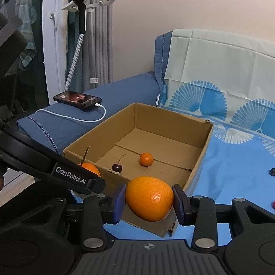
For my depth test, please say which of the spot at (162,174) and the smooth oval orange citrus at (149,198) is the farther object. the spot at (162,174)
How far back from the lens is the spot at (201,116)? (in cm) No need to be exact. 82 cm
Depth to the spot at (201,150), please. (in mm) 587 mm
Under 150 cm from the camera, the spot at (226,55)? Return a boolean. true
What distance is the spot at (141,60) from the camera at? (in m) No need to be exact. 1.11 m
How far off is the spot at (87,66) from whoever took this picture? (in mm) 981 mm
